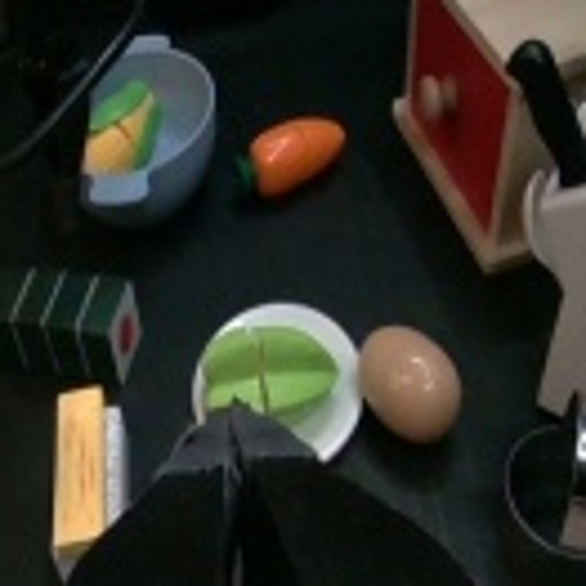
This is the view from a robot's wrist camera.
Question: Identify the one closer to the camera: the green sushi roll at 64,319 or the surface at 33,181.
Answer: The green sushi roll at 64,319 is nearer.

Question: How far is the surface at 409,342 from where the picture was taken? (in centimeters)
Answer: 37.2 cm.

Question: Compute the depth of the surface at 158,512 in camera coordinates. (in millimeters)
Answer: Approximately 96 mm.

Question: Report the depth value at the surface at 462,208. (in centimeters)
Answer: It's roughly 46.5 cm from the lens.

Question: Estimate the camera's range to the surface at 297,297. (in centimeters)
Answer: Close to 44.4 cm.

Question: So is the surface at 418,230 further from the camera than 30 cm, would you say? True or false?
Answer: True.

